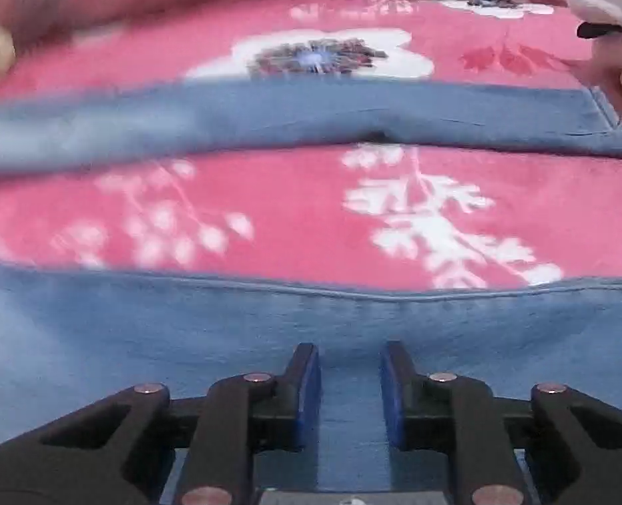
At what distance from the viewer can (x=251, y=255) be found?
0.208 metres

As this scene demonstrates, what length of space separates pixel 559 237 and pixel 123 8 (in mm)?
690

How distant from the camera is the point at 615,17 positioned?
1.025 feet

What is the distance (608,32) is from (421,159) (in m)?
0.263

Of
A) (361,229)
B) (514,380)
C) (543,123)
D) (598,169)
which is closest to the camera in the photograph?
(514,380)

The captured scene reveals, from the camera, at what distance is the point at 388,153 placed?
28.1 centimetres

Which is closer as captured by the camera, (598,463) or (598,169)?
(598,463)

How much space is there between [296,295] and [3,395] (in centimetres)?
10.9

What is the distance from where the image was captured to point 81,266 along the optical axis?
0.196 metres

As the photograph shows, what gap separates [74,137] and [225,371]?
10.91 inches

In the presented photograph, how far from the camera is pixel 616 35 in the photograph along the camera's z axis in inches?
13.54

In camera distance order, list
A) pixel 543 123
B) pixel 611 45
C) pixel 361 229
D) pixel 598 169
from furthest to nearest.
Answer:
pixel 611 45, pixel 543 123, pixel 598 169, pixel 361 229

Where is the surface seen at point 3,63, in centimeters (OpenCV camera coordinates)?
(-42.8, -25.3, 55.5)

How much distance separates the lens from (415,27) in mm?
550

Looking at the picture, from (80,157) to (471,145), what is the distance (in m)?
0.258

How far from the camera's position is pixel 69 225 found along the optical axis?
24.5 cm

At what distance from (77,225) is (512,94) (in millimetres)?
325

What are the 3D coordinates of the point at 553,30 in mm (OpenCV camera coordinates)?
(317, -295, 557)

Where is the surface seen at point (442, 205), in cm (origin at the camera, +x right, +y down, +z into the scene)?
(6.3, -2.3, 23.2)

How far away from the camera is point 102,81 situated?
477 mm

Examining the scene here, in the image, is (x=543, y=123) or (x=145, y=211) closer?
(x=145, y=211)

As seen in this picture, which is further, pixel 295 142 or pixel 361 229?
pixel 295 142

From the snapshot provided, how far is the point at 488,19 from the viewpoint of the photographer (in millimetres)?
591
